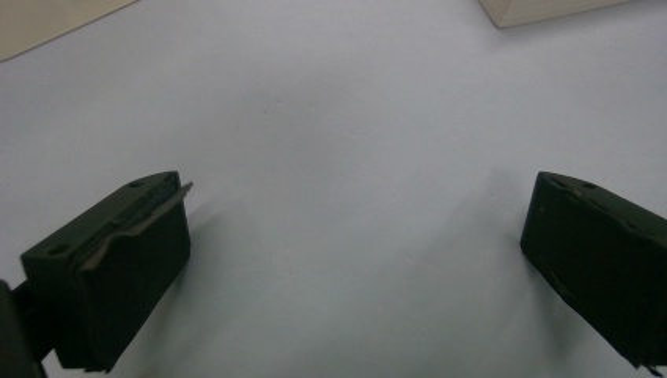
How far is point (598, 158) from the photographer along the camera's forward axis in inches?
4.27

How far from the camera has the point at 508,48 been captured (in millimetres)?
126

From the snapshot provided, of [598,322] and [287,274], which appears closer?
[598,322]

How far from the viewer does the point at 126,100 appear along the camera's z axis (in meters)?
0.115

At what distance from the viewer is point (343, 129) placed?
112 millimetres

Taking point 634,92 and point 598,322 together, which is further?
point 634,92

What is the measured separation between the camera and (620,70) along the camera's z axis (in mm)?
122

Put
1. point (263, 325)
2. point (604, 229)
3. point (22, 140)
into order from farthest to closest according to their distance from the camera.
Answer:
1. point (22, 140)
2. point (263, 325)
3. point (604, 229)

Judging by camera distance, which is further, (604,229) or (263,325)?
(263,325)

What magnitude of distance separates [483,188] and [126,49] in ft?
0.438

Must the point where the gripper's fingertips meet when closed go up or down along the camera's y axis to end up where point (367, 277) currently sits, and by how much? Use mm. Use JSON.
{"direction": "down", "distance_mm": 22}

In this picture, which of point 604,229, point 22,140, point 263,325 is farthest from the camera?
point 22,140

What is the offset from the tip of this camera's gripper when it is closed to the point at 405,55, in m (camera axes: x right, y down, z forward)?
(0.016, -0.050, 0.012)

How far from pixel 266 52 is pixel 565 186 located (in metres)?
0.103

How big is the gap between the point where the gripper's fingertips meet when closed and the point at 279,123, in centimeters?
3.6

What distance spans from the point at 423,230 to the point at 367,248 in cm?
1.7

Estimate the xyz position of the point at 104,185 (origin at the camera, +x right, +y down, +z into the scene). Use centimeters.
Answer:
(-7.0, -0.1, 10.3)

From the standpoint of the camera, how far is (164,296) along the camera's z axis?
0.298ft

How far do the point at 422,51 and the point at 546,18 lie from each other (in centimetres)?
5.1

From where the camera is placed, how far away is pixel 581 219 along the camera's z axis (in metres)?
0.070

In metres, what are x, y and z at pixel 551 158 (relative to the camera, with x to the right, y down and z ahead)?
(0.070, -0.010, 0.108)

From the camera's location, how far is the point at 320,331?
88 mm

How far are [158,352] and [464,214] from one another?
0.091 m

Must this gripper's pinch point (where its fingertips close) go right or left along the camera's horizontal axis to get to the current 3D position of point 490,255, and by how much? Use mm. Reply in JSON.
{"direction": "right", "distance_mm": 35}

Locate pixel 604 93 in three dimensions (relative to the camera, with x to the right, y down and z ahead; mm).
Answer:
(95, -33, 118)

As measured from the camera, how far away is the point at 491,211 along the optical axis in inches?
3.98
